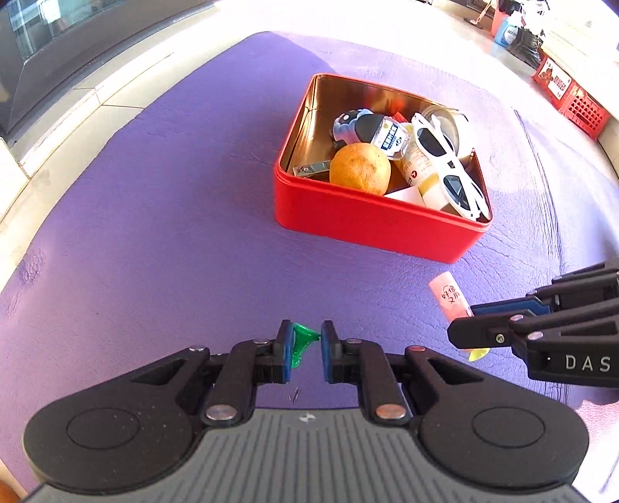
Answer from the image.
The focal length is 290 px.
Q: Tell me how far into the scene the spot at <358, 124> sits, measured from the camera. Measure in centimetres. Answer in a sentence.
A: It's roughly 24.7 cm from the lens.
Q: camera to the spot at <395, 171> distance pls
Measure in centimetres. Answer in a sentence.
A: That's 28.1 cm.
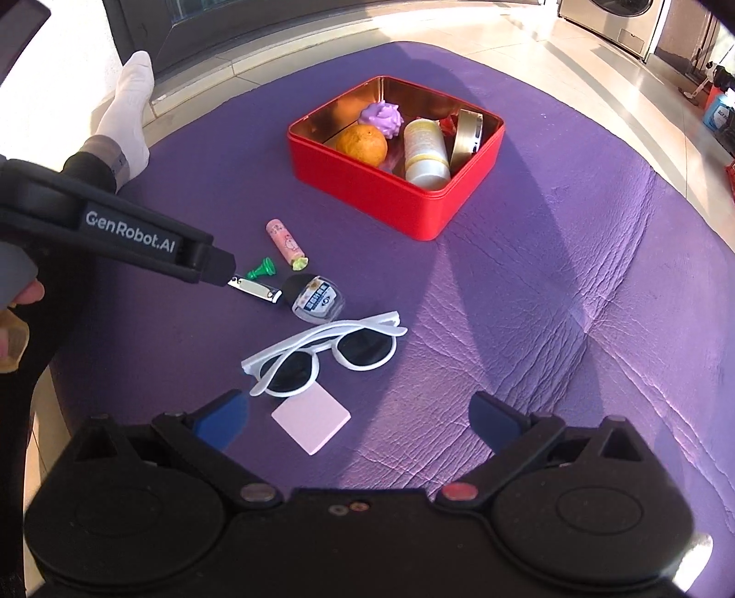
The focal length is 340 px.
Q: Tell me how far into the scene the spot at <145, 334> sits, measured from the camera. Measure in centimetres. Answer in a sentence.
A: It's roughly 28.2 cm from the lens.
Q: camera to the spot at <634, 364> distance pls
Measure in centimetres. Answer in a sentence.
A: That's 25.9 cm.
